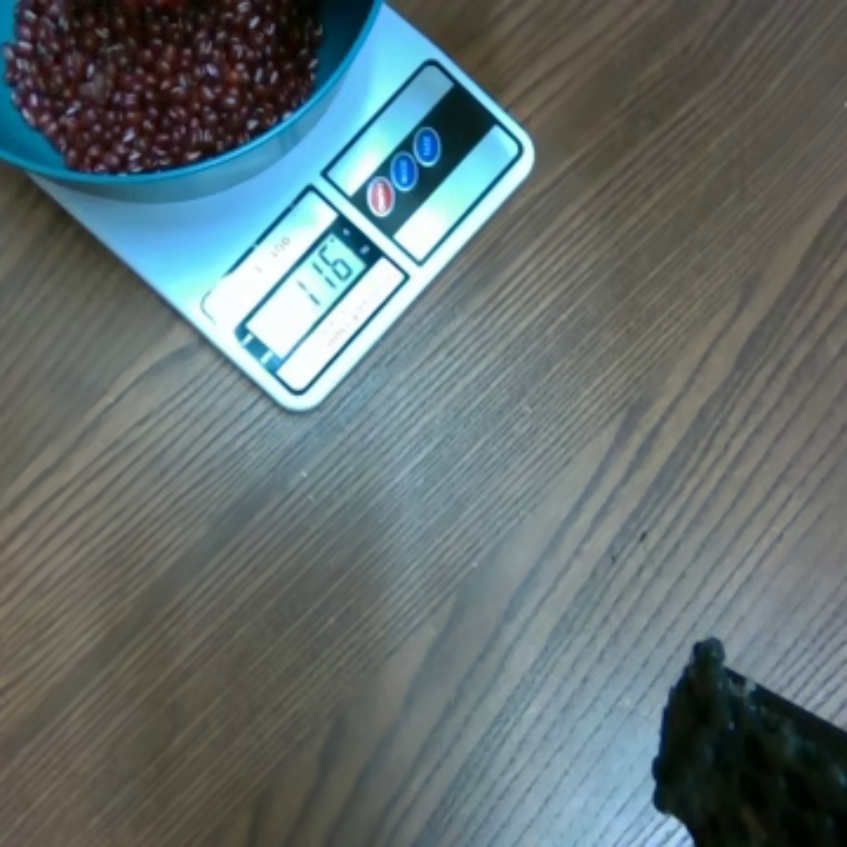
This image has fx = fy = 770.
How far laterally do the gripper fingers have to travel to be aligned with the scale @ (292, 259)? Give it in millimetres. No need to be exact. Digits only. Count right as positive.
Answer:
-9
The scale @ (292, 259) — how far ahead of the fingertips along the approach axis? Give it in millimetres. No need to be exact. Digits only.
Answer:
238
